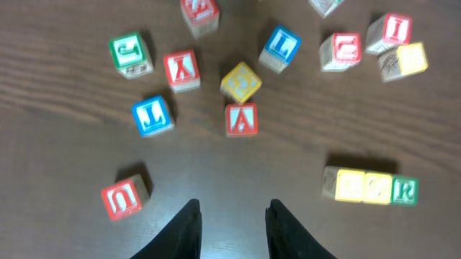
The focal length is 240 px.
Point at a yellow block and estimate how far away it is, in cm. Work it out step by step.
Location: (242, 82)
Edge pixels: (230, 71), (252, 93)
Apparent size = sqrt((252 - 230)^2 + (93 - 71)^2) = 31 px
Actual size ≈ 3.1 cm
Distance = focal length * actual size / apparent size = 240 * 3.1 / 31 = 24.0 cm
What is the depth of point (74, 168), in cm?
24.4
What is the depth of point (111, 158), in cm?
24.8
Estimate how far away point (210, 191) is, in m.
0.256
